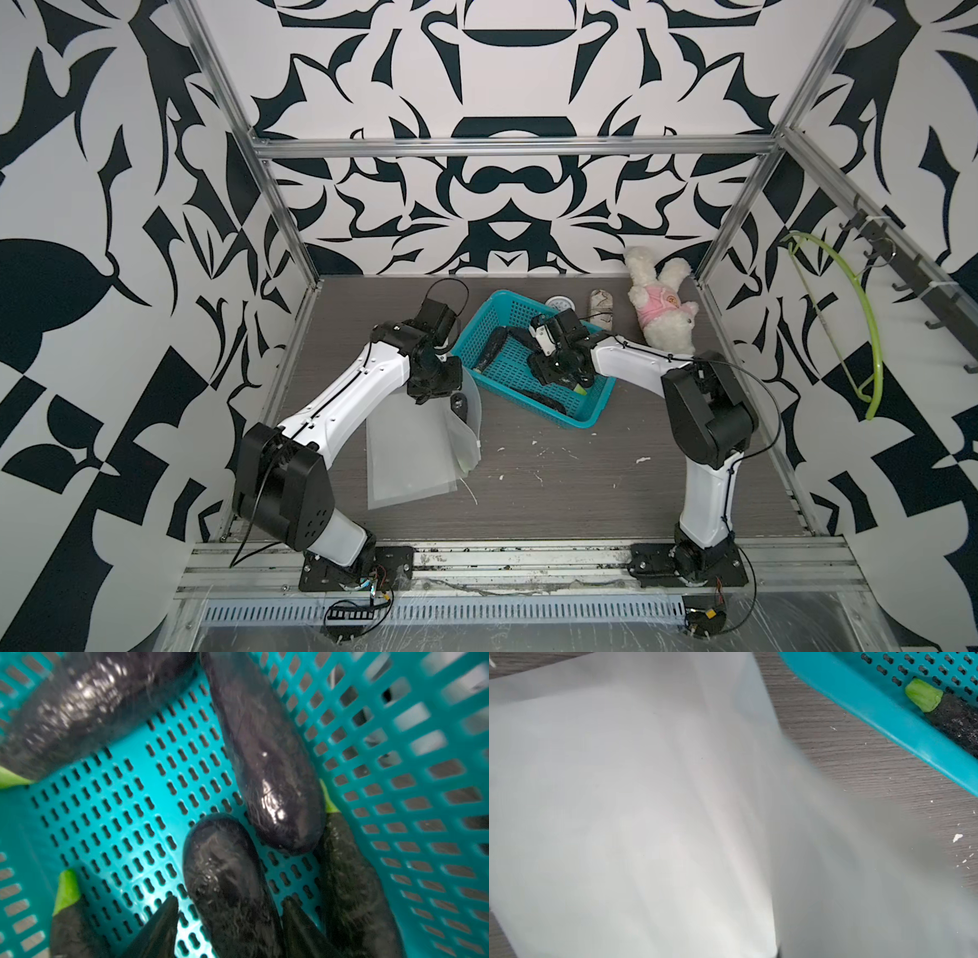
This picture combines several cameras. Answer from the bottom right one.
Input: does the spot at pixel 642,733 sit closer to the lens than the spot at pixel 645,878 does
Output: yes
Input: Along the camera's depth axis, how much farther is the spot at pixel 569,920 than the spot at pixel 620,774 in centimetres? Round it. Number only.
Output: 4
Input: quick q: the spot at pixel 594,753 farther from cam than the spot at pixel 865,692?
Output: yes
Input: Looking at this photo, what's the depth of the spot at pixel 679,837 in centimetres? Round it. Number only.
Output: 22
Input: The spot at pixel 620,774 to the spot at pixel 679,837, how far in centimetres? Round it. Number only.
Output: 6
